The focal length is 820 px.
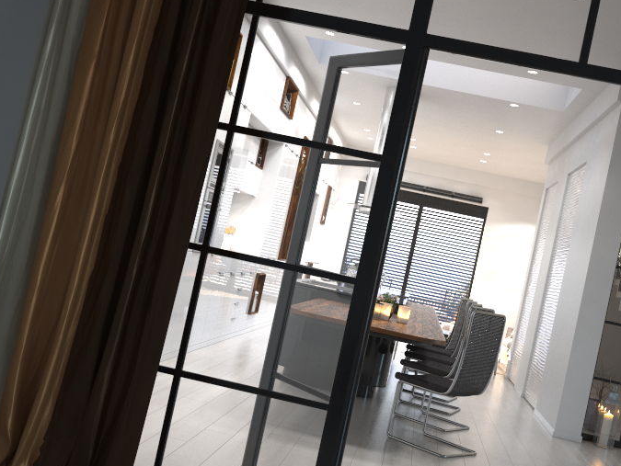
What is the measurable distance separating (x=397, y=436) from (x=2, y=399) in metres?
3.38

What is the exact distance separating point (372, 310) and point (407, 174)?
1273 cm

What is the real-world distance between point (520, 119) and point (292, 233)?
7461 mm

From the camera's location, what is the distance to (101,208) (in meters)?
3.15

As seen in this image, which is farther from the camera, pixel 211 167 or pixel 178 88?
pixel 211 167

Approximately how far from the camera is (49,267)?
315 cm

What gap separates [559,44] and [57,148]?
6.67 ft

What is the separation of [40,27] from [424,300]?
13154mm

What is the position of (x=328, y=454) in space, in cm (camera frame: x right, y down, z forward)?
(7, 89, 329)

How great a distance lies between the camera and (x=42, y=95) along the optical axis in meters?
3.23

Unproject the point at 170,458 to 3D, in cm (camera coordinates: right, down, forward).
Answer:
(-57, 93, 338)

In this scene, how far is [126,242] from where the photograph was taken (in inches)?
123

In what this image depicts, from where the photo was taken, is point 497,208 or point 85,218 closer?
point 85,218

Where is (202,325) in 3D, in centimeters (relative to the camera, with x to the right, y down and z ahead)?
(-44, 38, 339)

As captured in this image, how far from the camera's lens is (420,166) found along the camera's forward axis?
15741 millimetres

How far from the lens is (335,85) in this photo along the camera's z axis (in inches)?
133

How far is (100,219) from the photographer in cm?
315

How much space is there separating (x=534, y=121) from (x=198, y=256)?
25.1 ft

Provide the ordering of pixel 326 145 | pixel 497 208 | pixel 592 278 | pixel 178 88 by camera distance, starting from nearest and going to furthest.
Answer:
1. pixel 178 88
2. pixel 326 145
3. pixel 592 278
4. pixel 497 208

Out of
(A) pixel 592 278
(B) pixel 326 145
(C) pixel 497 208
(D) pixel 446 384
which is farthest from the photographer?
(C) pixel 497 208

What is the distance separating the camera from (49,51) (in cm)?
320

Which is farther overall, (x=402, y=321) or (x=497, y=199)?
(x=497, y=199)

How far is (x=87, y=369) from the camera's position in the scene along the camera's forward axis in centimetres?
309
